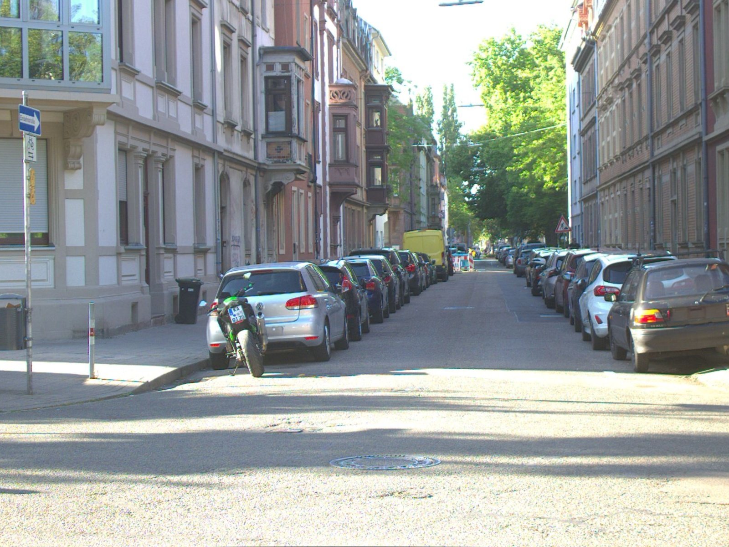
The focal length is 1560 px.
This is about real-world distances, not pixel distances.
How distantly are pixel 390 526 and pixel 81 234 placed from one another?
1829 cm

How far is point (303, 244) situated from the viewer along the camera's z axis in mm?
52190

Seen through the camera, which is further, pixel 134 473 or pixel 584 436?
pixel 584 436

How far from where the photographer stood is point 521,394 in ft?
57.1

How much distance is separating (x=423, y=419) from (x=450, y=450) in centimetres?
272

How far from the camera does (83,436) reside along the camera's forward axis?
13.9m

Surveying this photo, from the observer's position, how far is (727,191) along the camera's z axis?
37.8 meters

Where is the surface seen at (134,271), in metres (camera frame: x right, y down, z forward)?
(-4.16, -0.04, 28.10)

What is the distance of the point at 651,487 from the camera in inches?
392

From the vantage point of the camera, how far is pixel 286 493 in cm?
999

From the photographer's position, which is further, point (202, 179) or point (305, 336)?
point (202, 179)

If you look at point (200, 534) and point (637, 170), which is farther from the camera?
point (637, 170)

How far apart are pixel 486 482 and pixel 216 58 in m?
27.6

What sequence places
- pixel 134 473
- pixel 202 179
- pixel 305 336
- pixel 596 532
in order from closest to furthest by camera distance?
pixel 596 532 < pixel 134 473 < pixel 305 336 < pixel 202 179

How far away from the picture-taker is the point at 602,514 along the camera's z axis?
8994mm

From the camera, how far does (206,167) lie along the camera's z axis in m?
35.2

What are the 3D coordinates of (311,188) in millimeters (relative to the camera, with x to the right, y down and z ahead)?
(-1861, -2951, 54750)

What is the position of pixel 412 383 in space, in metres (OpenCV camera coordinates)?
(0.58, 1.32, 18.99)

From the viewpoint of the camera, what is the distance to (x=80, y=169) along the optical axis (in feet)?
85.5

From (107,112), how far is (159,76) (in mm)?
5492

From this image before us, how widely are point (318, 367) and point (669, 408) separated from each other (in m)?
7.75

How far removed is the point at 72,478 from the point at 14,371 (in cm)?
1009

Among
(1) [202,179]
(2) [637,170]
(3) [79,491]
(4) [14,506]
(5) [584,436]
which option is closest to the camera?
(4) [14,506]
